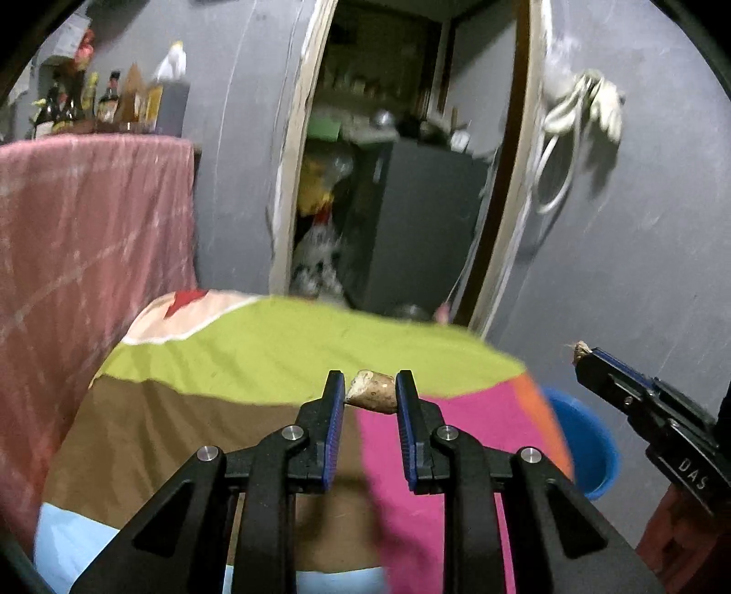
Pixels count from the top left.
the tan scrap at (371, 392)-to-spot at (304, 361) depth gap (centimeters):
16.4
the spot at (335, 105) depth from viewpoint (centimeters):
150.6
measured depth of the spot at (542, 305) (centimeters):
82.4
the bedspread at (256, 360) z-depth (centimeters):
26.0
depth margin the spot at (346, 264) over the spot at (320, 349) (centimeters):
118.7
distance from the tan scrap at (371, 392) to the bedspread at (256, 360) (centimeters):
18.6
